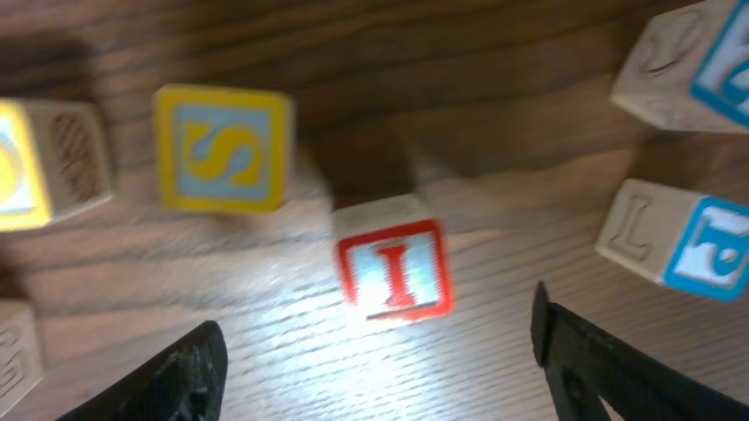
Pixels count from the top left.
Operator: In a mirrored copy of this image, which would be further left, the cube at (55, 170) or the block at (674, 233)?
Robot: The block.
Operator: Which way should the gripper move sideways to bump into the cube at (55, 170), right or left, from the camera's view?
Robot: Left.
